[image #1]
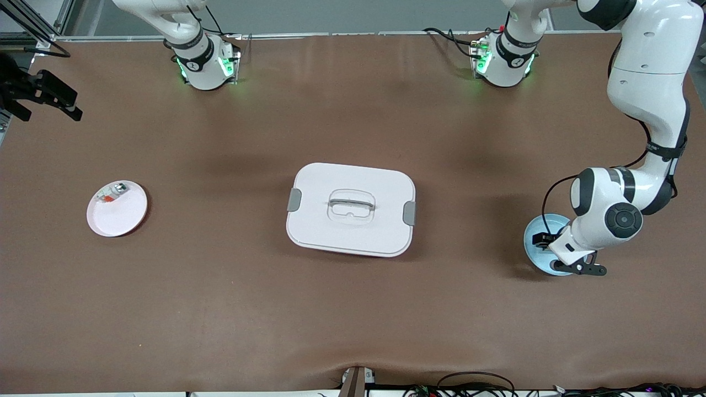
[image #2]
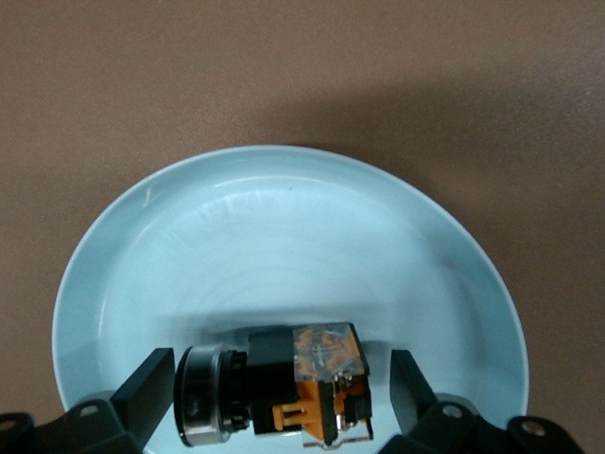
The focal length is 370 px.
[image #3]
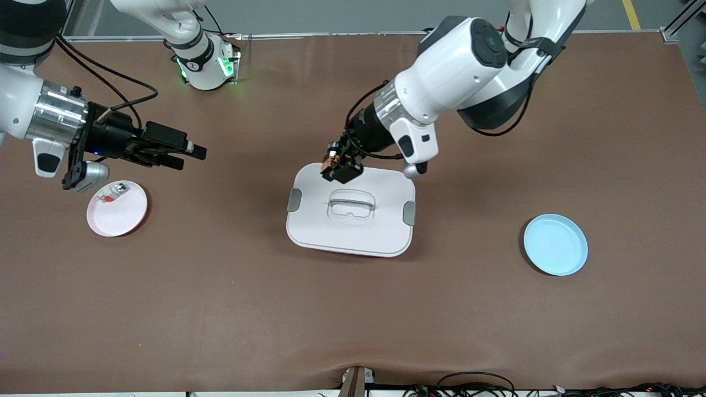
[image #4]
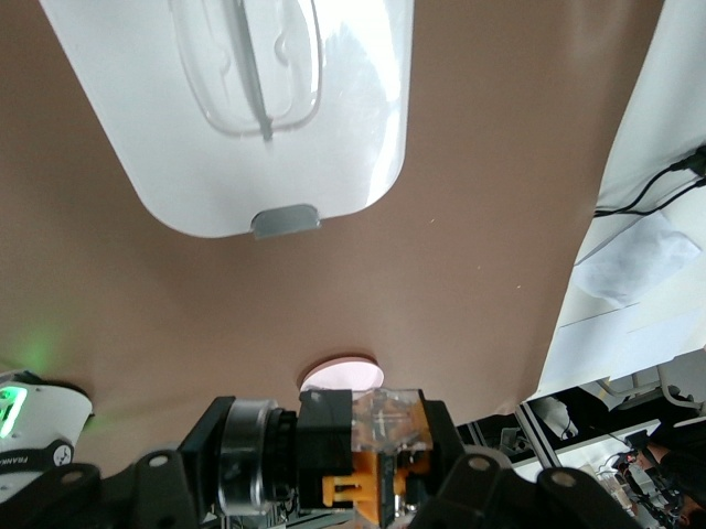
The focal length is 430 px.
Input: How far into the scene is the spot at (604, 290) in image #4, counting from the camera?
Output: 91.1 centimetres.
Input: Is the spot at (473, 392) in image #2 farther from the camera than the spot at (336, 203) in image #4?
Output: No.
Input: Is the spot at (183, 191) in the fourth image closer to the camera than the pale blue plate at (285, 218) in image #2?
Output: No.
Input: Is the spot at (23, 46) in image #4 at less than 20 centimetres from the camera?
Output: No.
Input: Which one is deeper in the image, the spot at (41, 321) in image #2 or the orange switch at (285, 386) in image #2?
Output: The spot at (41, 321) in image #2.
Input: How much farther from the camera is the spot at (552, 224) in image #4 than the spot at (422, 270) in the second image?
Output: 59.3 centimetres.
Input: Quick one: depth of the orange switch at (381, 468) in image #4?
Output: 11.8 centimetres.
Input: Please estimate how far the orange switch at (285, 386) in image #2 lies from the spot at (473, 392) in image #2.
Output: 7.7 centimetres.
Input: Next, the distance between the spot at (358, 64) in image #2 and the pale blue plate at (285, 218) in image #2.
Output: 6.1 centimetres.
